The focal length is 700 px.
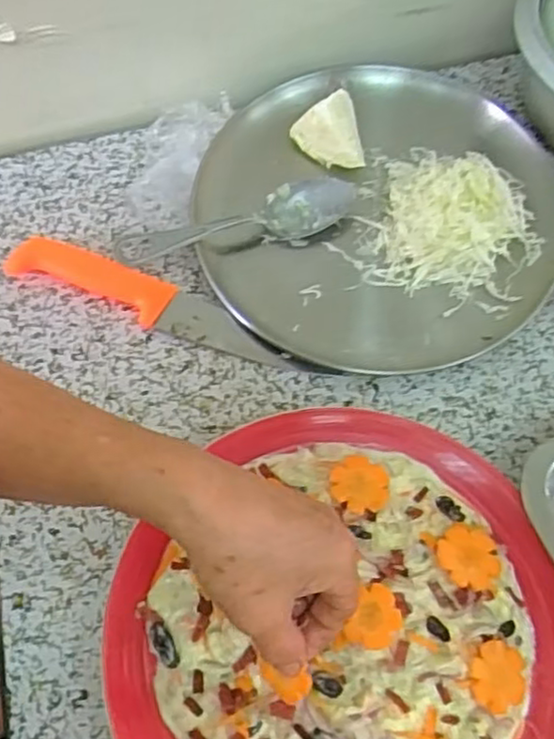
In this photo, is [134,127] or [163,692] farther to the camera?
[134,127]

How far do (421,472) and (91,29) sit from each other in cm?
39.2

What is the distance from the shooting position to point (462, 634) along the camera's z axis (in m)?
0.395

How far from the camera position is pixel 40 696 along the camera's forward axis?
0.403m

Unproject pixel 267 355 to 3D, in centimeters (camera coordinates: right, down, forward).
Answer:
(-0.7, -1.0, 49.9)

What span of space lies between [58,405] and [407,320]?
0.294 m

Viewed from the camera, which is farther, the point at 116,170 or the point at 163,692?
the point at 116,170

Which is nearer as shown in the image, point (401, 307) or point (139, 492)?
point (139, 492)

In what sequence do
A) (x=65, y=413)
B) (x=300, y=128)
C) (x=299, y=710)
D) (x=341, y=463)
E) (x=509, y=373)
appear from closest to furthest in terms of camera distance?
(x=65, y=413), (x=299, y=710), (x=341, y=463), (x=509, y=373), (x=300, y=128)

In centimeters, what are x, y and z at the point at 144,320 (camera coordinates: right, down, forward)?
(-9.7, -3.6, 50.6)

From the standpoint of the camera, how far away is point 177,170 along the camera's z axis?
55.2cm

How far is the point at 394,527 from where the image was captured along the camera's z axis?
1.383ft

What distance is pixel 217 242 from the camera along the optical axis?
1.754 feet

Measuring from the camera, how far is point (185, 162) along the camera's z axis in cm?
55.5

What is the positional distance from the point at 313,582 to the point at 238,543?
0.160 ft

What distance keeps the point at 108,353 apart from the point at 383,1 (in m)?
0.371

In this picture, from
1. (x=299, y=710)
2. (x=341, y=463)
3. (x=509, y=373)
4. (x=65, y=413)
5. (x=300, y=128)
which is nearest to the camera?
(x=65, y=413)

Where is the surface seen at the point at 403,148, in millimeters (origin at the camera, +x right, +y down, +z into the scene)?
(104, -182, 578)

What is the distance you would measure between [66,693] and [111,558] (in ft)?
0.262

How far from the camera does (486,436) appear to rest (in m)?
0.478

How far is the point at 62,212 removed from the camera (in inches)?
21.79

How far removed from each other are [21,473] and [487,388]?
327 millimetres

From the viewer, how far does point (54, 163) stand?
574 millimetres
